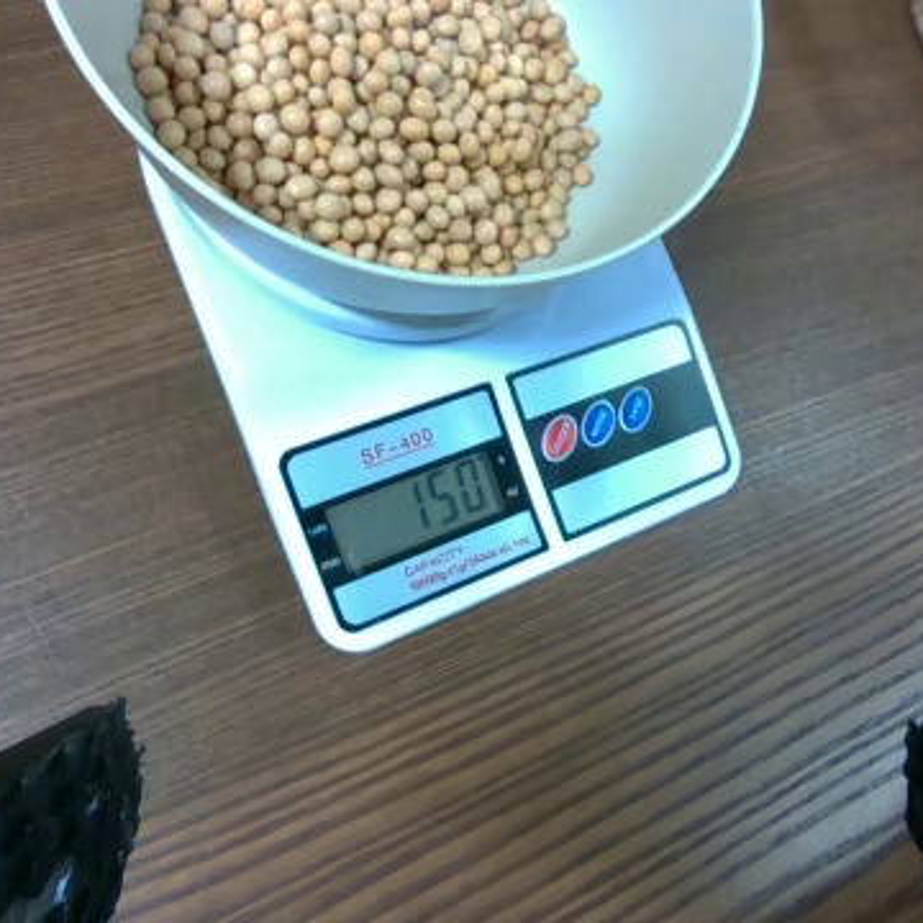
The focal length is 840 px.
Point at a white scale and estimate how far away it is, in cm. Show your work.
Location: (470, 457)
Opposite edges: (237, 414), (664, 252)
Span in pixels = √((664 − 237)² + (414 − 252)²) = 457 px
Real span ≈ 14.9 cm
Distance from the camera = focal length × real span / span in pixels = 840 × 14.9 / 457 = 27.4 cm
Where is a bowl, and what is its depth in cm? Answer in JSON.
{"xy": [670, 52], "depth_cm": 23.9}
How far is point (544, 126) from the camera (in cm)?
25.1
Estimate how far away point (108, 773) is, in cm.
9.0
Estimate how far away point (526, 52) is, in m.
0.25
